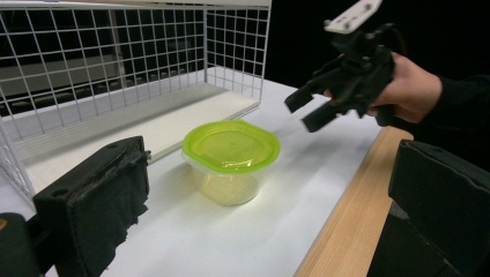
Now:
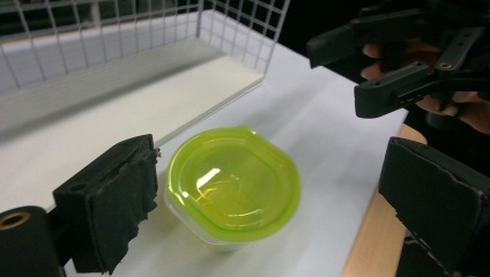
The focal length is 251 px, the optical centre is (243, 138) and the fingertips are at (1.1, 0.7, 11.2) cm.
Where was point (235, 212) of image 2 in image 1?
[232, 162]
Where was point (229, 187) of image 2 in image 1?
[227, 151]
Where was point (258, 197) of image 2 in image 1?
[248, 154]
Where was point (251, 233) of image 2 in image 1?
[244, 169]
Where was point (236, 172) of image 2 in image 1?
[232, 144]
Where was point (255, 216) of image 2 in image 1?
[247, 163]
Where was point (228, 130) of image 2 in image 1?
[225, 122]
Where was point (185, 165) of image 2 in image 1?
[193, 141]
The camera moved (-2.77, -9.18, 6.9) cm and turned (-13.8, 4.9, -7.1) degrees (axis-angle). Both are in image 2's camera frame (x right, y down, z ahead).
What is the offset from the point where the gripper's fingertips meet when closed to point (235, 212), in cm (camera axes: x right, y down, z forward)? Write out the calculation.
In image 1: (232, 162)
Lens distortion: small
Without the rotation = (232, 162) rotated by (13.8, -4.9, 7.1) degrees = (211, 98)
Shift in y = 98 - 212 = -114 px
Pixels from centre = 98 - 138 = -40 px
Depth = (focal length * move down - pixels from centre * move ahead) / shift = (251 * (-9.18) - (-40) * 6.9) / (-114) = (-2304.18 - (-276)) / (-114) = -2028.18 / (-114) = 17.8 cm
Right of the camera = (x - centre x) * depth / focal length = (235 - 243) * 17.8 / 251 = -0.6 cm
Down from the camera = (y - centre y) * depth / focal length = (212 - 138) * 17.8 / 251 = 5.2 cm
From the fingertips = (right, down, depth) - fingertips = (-0.6, 5.2, 17.8) - (1.1, 0.7, 11.2) = (-1.7, 4.5, 6.6) cm
Would closing now pinch that exact spot? no
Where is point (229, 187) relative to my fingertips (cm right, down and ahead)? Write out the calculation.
In image 1: (227, 151)
Lens distortion: small
Without the rotation = (227, 151) rotated by (13.8, -4.9, 7.1) degrees = (207, 86)
Shift in y = 86 - 187 = -101 px
Pixels from centre = 86 - 138 = -52 px
Depth = (focal length * move down - pixels from centre * move ahead) / shift = (251 * (-9.18) - (-52) * 6.9) / (-101) = (-2304.18 - (-358.8)) / (-101) = -1945.38 / (-101) = 19.3 cm
Right of the camera = (x - centre x) * depth / focal length = (229 - 243) * 19.3 / 251 = -1.1 cm
Down from the camera = (y - centre y) * depth / focal length = (187 - 138) * 19.3 / 251 = 3.8 cm
From the fingertips = (right, down, depth) - fingertips = (-1.1, 3.8, 19.3) - (1.1, 0.7, 11.2) = (-2.2, 3.1, 8.1) cm
Would closing now pinch that exact spot? no
